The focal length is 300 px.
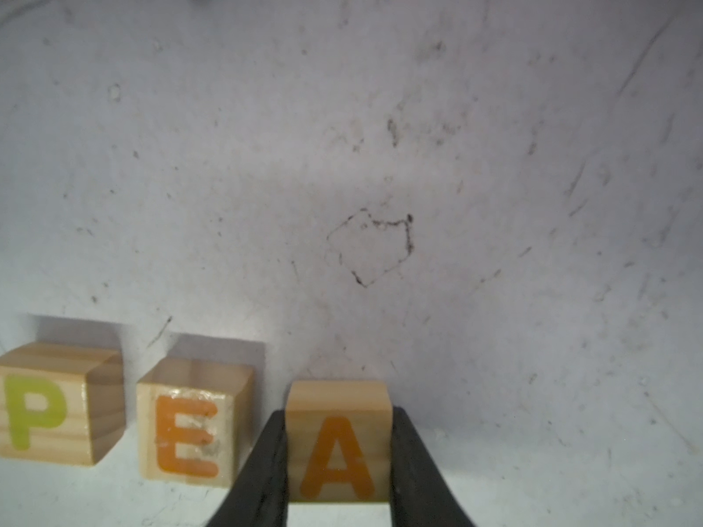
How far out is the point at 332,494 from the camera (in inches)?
3.38

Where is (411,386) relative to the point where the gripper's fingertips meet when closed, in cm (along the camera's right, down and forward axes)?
(2.4, -1.1, 0.2)

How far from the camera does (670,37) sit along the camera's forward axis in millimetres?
81

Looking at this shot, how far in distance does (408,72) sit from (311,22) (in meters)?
0.029

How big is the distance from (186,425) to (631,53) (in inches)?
6.08

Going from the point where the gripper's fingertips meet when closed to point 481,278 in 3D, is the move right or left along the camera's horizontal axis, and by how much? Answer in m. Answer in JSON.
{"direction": "right", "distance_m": 0.044}

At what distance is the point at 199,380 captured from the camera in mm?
86

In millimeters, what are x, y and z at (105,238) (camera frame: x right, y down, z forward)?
(-76, -7, 87)

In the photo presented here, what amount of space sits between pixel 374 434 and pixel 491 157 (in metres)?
0.080

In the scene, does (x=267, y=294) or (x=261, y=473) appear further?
(x=267, y=294)

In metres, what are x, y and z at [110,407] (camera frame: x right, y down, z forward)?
(-0.077, 0.043, 0.090)

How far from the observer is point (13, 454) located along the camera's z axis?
0.084 metres

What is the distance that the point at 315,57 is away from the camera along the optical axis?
0.079m

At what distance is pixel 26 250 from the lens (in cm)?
8.7

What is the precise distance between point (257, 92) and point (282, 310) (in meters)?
0.060

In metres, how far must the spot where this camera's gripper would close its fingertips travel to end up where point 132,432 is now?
0.072

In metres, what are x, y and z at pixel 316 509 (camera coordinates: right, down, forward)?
(-0.013, 0.082, 0.107)

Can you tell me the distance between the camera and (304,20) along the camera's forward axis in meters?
0.077

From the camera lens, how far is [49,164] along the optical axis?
8.2 centimetres

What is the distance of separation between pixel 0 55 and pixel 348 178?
0.340 ft

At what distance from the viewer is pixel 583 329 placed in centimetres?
9.6

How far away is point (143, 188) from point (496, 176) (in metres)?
0.104

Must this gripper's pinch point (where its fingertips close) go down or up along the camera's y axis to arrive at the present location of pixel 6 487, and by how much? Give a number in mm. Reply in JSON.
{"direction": "down", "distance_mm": 28}
